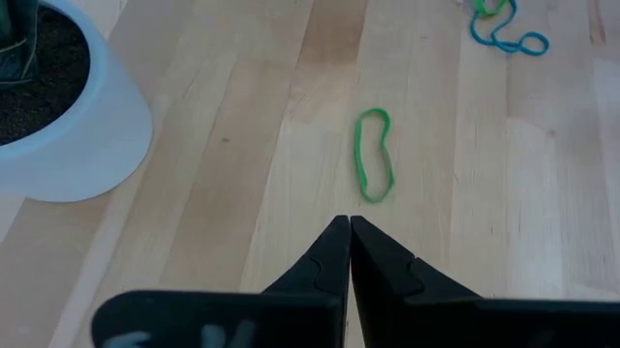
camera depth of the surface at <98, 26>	23.6 cm
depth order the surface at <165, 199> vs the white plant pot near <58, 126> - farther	The surface at <165, 199>
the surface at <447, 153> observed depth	25.2 cm
